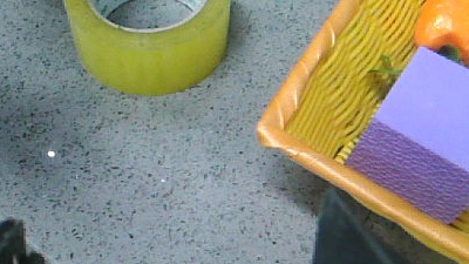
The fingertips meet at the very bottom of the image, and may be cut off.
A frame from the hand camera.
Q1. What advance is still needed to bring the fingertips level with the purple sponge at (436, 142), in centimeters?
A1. 15.4

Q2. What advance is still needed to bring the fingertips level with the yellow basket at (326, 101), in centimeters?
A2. 20.6

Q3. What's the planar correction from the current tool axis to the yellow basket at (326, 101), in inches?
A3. right 3.4, down 1.7

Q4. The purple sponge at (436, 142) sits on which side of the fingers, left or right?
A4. right

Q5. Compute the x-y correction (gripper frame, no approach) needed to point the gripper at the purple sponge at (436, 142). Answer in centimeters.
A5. right 12.6, down 4.5

